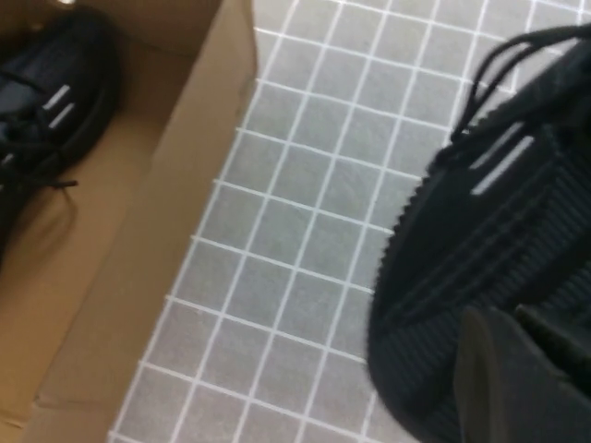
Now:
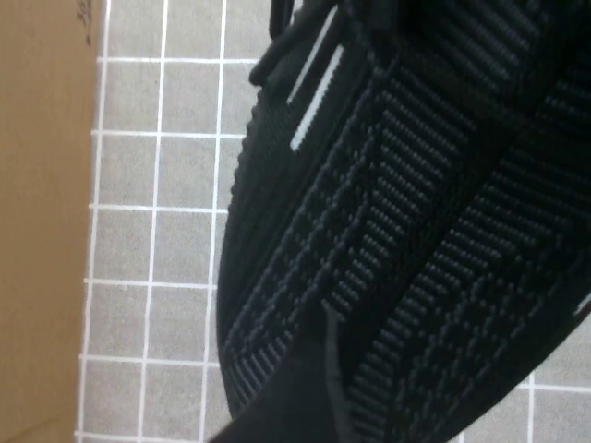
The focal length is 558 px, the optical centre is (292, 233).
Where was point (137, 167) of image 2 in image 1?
[241, 216]
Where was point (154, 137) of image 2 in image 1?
[262, 197]
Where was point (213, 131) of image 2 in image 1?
[313, 205]
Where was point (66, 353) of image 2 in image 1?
[135, 350]
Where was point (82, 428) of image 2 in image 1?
[118, 429]
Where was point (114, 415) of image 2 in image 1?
[151, 424]
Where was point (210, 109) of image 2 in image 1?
[315, 188]
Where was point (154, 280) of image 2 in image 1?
[227, 312]
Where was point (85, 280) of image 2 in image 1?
[167, 296]
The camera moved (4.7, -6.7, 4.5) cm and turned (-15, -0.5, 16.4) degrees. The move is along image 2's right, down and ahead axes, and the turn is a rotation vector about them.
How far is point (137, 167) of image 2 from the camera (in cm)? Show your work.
Same point in image 1: (241, 216)
Lens distortion: small
Corrected for the turn = (241, 216) rotated by (15, 0.5, -16.4) degrees = (220, 83)
Parallax in y = 83 - 167 = -84 px
Pixels from centre = 83 - 233 = -150 px
Depth = (focal length * move down - pixels from centre * move ahead) / parallax = (558 * (-6.7) - (-150) * 4.5) / (-84) = (-3738.6 - (-675)) / (-84) = -3063.6 / (-84) = 36.5 cm
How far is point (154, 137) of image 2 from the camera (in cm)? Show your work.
Same point in image 1: (262, 197)
Lens distortion: small
Corrected for the turn = (262, 197) rotated by (15, 0.5, -16.4) degrees = (234, 56)
Parallax in y = 56 - 137 = -81 px
Pixels from centre = 56 - 233 = -177 px
Depth = (focal length * move down - pixels from centre * move ahead) / parallax = (558 * (-6.7) - (-177) * 4.5) / (-81) = (-3738.6 - (-796.5)) / (-81) = -2942.1 / (-81) = 36.3 cm
